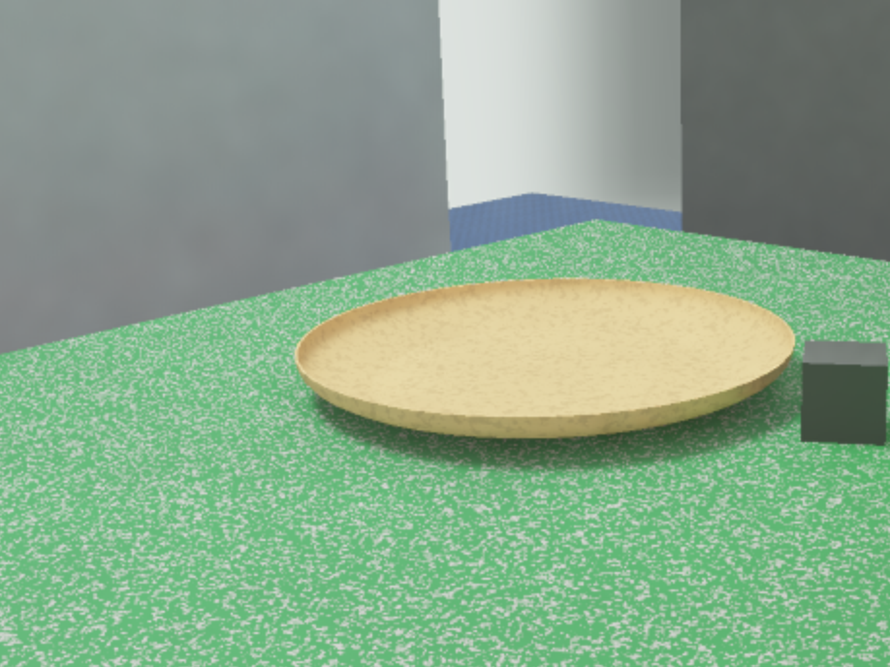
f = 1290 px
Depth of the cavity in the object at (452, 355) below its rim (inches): 1
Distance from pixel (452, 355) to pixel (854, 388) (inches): 10
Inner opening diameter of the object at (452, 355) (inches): 11
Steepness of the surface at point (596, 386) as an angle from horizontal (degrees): 0
